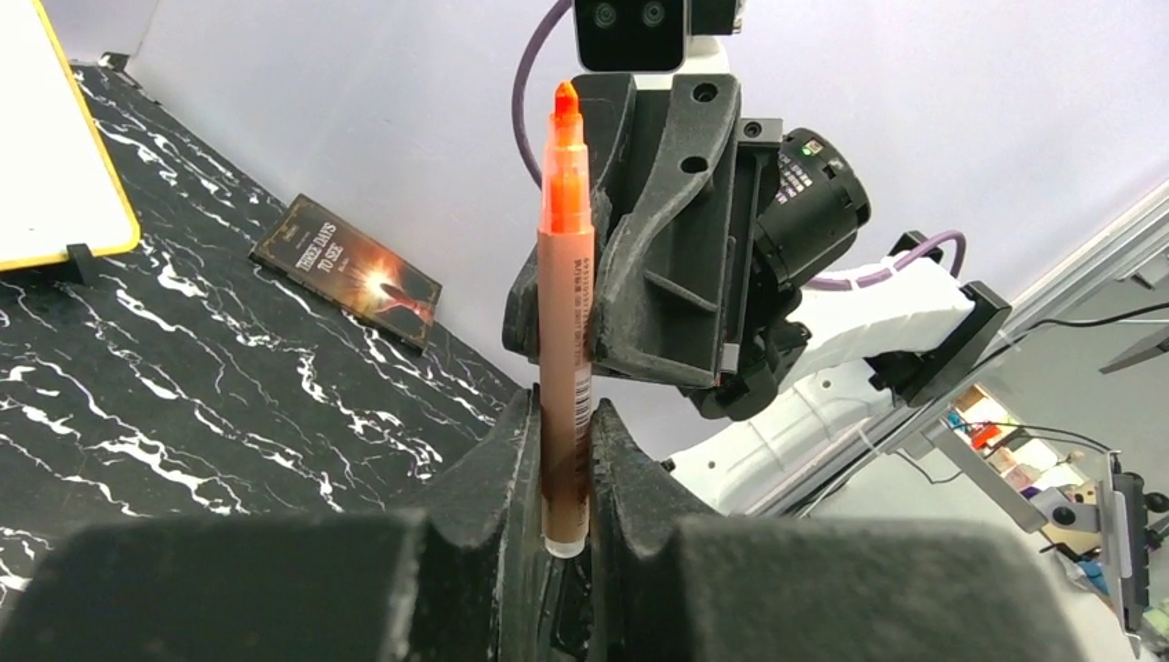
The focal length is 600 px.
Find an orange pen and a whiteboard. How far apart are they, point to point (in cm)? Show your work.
Orange pen: pixel (565, 214), depth ≈ 10.6 cm
Whiteboard: pixel (62, 196), depth ≈ 43.2 cm
Offset across the image ≈ 38.3 cm
Depth offset = 43.2 − 10.6 = 32.6 cm
Straight-line distance = √(offset across the image² + depth offset²) = √(38.3² + 32.6²) = 50.3 cm
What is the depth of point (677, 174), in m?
0.167
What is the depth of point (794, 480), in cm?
71.9
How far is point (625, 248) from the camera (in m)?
0.144
